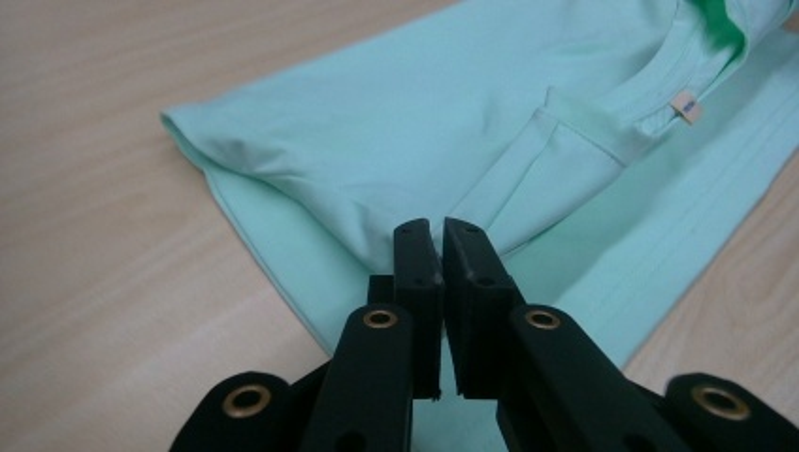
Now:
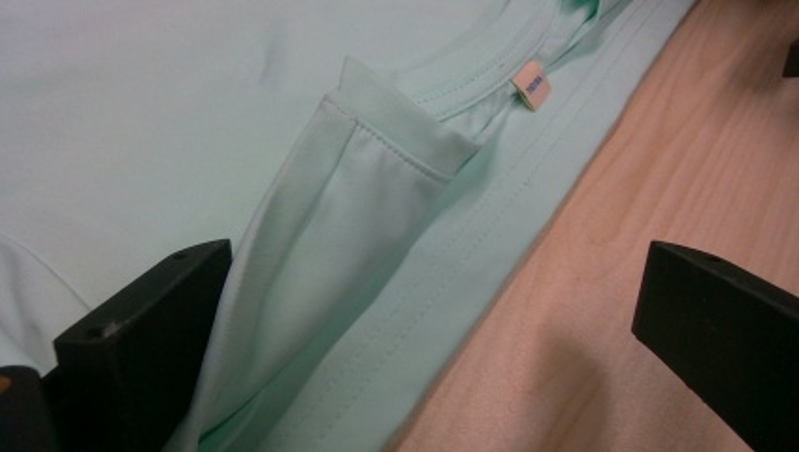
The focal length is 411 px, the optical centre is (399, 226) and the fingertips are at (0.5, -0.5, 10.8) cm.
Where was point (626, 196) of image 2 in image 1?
[776, 270]
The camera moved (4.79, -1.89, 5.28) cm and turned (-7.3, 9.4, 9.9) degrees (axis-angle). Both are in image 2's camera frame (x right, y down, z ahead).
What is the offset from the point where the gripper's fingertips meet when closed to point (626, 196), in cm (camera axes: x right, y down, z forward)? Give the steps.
In image 1: (776, 270)
Lens distortion: small
With the camera's turn undone = (776, 270) rotated by (7.3, -9.4, -9.9) degrees = (666, 163)
Shift in x = 666 - 626 = 40 px
Pixels from centre = 666 - 399 = 267 px
Depth = (focal length * move right - pixels from centre * move ahead) / shift = (411 * 4.79 - 267 * 5.28) / 40 = (1968.69 - 1409.76) / 40 = 558.93 / 40 = 14.0 cm
Right of the camera = (x - centre x) * depth / focal length = (626 - 399) * 14.0 / 411 = 7.7 cm
Down from the camera = (y - centre y) * depth / focal length = (196 - 226) * 14.0 / 411 = -1.0 cm
From the fingertips = (right, down, depth) - fingertips = (7.7, -1.0, 14.0) - (0.5, -0.5, 10.8) = (7.2, -0.5, 3.2) cm
If I closed now, would that point be between the fingertips? no
